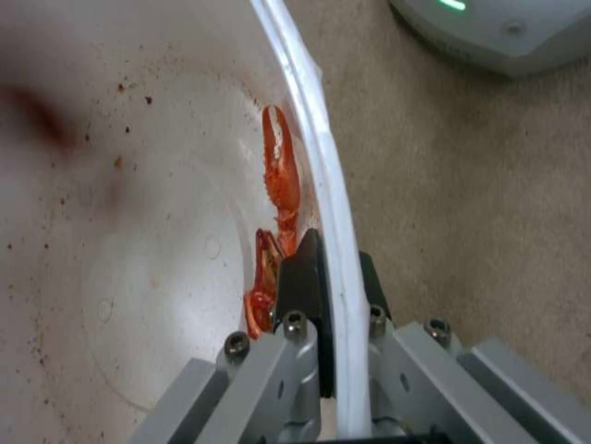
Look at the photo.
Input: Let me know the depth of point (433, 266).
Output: Along the camera's viewing axis, point (433, 266) is 26.2 inches out.
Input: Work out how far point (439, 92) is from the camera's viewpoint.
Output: In this image, the depth of point (439, 92) is roughly 25.9 inches.
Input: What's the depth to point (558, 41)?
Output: The z-distance from the camera to point (558, 41) is 18.8 inches.
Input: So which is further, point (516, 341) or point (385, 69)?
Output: Depth comparison of point (516, 341) and point (385, 69): the farther is point (385, 69).
